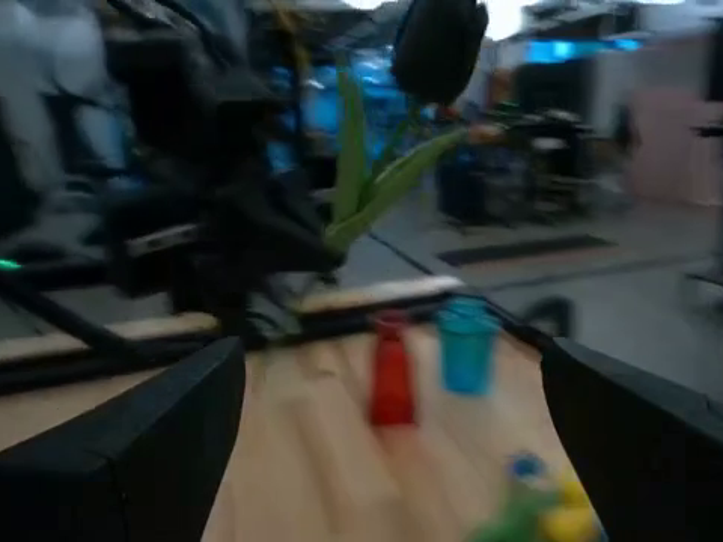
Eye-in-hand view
From where the picture was taken, the spot at pixel x=660, y=109 is about four hundred sixty-seven centimetres away.
From where the picture was taken, the spot at pixel x=277, y=66 is about one hundred twenty-two centimetres away.
From where the picture was taken, the spot at pixel x=621, y=232 is about four hundred thirteen centimetres away.
From where the picture was taken, the spot at pixel x=437, y=238 is about four hundred twenty-eight centimetres away.
